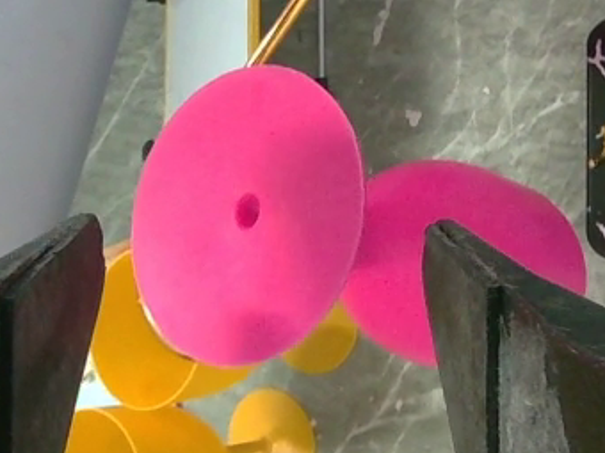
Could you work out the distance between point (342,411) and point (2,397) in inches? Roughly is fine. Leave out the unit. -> 16
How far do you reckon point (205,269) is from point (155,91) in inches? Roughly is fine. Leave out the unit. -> 18
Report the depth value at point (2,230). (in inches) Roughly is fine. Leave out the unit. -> 26
